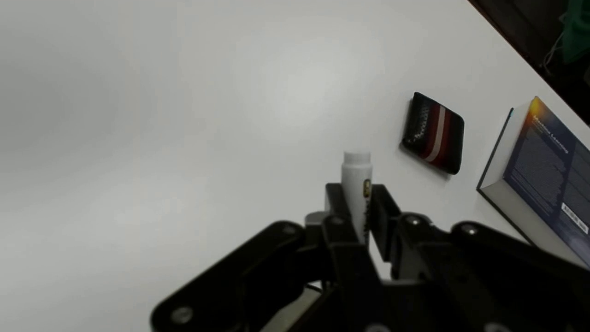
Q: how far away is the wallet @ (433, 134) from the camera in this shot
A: 47.0 cm
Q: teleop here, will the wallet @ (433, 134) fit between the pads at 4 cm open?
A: No
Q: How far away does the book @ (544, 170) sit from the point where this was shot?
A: 51.3 cm
